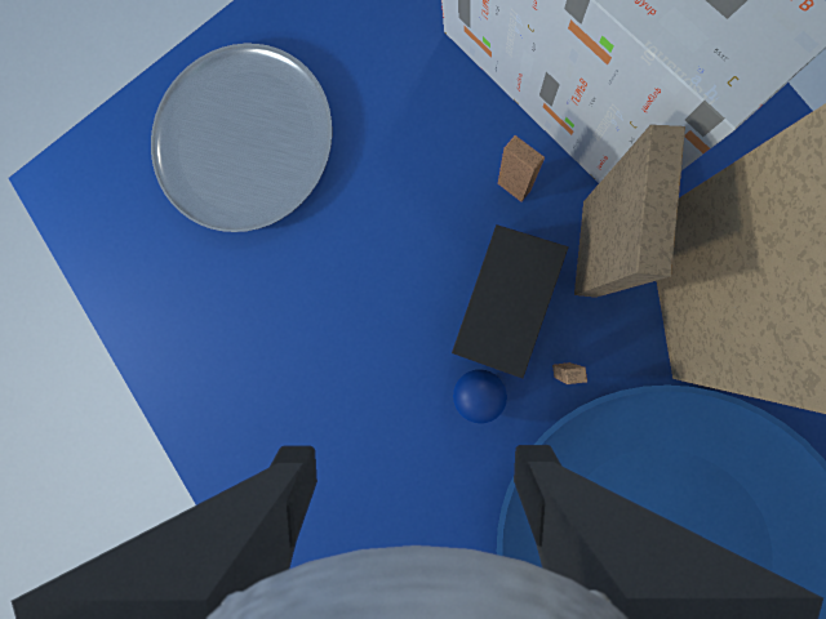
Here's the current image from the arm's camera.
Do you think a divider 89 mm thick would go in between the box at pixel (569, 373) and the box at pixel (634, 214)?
Nope.
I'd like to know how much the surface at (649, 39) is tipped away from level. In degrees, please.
About 1°.
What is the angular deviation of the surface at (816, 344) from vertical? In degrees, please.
About 0°.
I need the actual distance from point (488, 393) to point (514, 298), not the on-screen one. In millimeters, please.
About 75 mm.
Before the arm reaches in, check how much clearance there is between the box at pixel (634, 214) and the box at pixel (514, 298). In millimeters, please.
About 17 mm.
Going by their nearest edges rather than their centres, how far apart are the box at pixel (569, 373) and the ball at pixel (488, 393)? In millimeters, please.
About 42 mm.
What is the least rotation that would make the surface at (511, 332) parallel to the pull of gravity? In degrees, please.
About 90°.
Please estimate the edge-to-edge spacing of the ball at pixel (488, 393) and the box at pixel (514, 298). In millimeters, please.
About 5 mm.
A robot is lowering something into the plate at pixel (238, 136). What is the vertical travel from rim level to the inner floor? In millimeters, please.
About 11 mm.
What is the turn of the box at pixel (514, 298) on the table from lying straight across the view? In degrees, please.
About 71°.
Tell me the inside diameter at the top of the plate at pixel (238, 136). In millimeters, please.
About 171 mm.
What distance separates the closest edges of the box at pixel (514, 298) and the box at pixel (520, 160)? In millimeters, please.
About 36 mm.
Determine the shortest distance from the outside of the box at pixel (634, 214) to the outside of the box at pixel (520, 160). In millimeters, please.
About 45 mm.
